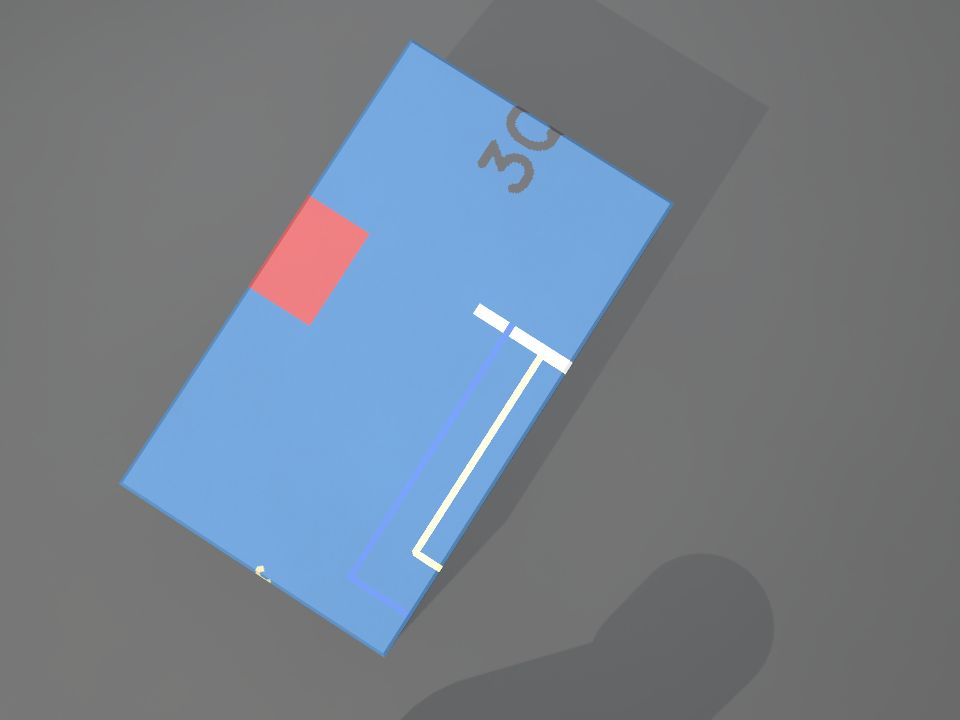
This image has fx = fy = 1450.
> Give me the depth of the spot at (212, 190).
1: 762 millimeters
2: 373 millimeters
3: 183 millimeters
2: 373 millimeters
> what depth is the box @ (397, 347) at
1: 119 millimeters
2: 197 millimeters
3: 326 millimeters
3: 326 millimeters
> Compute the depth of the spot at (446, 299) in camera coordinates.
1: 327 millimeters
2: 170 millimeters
1: 327 millimeters
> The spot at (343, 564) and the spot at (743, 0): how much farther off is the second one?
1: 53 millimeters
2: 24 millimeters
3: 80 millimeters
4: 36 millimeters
1: 53 millimeters
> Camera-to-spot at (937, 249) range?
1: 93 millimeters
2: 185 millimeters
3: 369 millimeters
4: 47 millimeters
3: 369 millimeters
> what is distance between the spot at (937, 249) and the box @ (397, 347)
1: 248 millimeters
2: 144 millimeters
2: 144 millimeters
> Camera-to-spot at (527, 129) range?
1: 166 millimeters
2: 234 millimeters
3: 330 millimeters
3: 330 millimeters
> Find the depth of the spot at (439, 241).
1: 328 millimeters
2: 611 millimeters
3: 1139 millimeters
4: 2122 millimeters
1: 328 millimeters
